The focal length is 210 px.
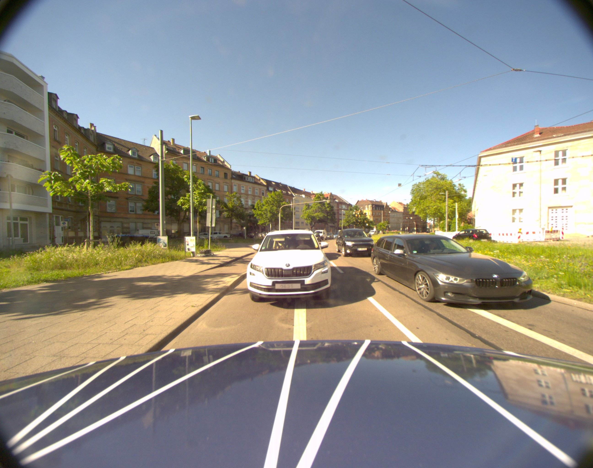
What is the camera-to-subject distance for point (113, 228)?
37.4 metres

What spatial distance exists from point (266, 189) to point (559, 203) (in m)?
59.8

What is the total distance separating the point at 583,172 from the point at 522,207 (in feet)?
20.5

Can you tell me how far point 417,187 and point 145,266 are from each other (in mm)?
65003

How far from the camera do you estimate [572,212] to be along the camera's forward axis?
83.7 feet

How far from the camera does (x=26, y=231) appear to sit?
23.2 meters

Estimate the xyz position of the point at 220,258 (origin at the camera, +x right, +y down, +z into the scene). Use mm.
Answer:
(-4942, 1405, 13401)

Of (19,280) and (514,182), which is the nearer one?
(19,280)

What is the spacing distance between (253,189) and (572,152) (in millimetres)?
59622

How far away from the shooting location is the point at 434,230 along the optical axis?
5951 cm

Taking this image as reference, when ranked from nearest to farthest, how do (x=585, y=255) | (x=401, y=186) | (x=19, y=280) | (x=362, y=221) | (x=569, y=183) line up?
(x=19, y=280)
(x=585, y=255)
(x=401, y=186)
(x=569, y=183)
(x=362, y=221)

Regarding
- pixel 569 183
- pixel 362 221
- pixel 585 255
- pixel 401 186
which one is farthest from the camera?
pixel 362 221

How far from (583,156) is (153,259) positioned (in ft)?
148

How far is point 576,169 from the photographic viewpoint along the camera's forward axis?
25.3 meters

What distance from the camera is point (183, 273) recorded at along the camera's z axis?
27.4 feet

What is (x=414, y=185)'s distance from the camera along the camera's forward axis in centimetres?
6233

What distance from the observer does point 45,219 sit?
77.3 ft

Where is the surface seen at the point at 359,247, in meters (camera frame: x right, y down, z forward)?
(3.37, 0.61, 11.43)

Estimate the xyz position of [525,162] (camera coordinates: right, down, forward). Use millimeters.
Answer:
(30504, -9875, 27901)

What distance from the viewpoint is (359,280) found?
6.97 m

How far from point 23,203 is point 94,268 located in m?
23.7

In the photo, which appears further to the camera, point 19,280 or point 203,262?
point 203,262

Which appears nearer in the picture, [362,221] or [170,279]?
[170,279]
